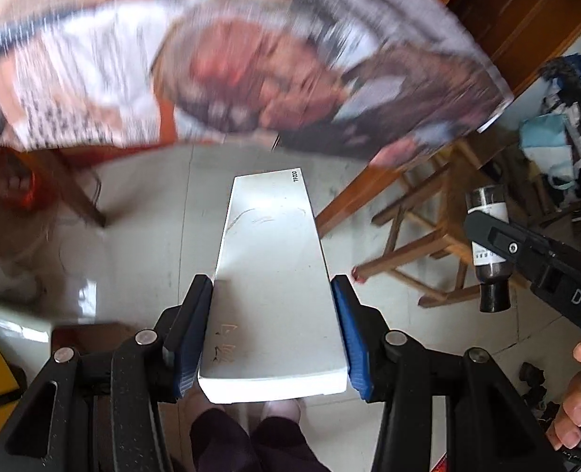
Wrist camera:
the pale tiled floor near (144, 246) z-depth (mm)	768
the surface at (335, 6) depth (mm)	213
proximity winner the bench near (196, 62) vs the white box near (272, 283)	white box
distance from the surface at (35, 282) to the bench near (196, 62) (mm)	797
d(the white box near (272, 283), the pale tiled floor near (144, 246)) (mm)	773
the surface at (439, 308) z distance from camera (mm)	995
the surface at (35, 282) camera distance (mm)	584
